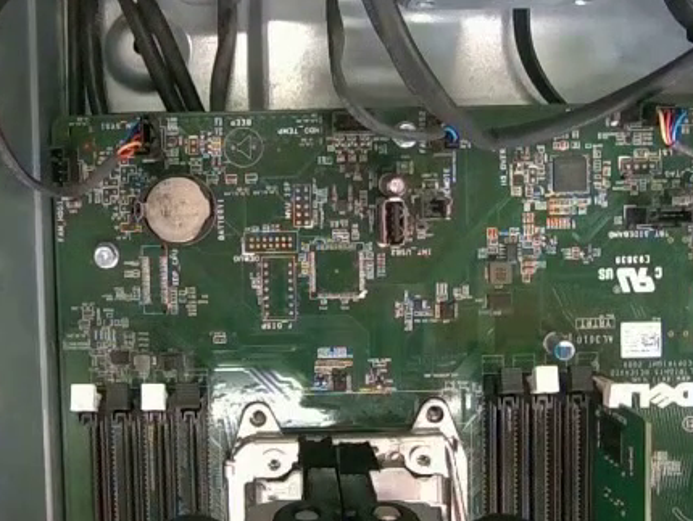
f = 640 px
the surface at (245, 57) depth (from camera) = 20.9 centimeters
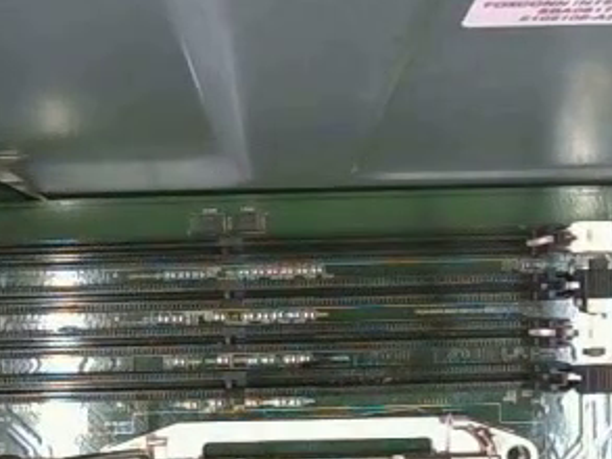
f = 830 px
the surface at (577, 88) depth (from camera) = 12.3 centimeters
